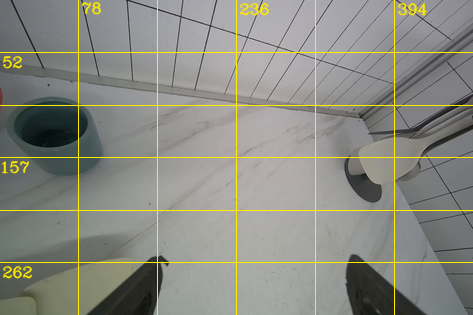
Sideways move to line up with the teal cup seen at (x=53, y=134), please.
28cm left.
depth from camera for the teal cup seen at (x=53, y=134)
27cm.
